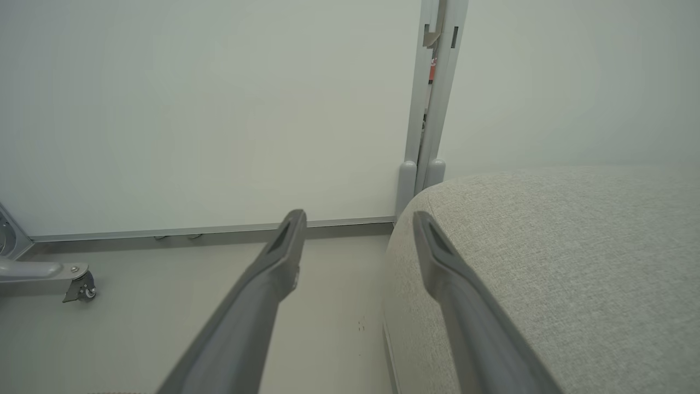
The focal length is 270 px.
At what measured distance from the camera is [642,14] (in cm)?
48.5

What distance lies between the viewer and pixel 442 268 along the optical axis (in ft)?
0.270

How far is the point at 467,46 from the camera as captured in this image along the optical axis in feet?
1.658

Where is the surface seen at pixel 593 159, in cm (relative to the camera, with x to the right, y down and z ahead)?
(61.8, -9.3, 66.1)

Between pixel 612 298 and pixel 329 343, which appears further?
pixel 329 343

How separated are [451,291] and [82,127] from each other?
2.394 ft

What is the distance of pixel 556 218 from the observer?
0.835 feet

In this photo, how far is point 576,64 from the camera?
53.3 cm

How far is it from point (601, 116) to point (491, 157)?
263mm

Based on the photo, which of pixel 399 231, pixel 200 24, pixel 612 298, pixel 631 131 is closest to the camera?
pixel 612 298

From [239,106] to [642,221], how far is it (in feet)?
1.971

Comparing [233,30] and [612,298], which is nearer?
[612,298]

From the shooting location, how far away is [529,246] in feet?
0.769

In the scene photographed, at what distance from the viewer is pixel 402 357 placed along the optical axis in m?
0.312

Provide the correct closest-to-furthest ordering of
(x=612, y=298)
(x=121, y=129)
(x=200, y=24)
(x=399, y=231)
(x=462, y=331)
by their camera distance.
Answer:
(x=462, y=331) < (x=612, y=298) < (x=399, y=231) < (x=200, y=24) < (x=121, y=129)

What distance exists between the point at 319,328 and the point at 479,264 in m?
0.399

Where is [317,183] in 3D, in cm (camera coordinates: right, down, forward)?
(-7.5, -2.9, 63.6)

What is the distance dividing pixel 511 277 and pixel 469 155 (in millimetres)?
470

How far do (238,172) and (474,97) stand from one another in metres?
0.537

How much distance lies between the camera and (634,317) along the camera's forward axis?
0.169 m

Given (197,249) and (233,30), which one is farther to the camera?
(197,249)

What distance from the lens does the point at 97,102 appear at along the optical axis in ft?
1.611

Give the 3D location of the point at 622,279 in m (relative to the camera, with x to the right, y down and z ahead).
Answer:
(0.205, 0.063, 0.192)
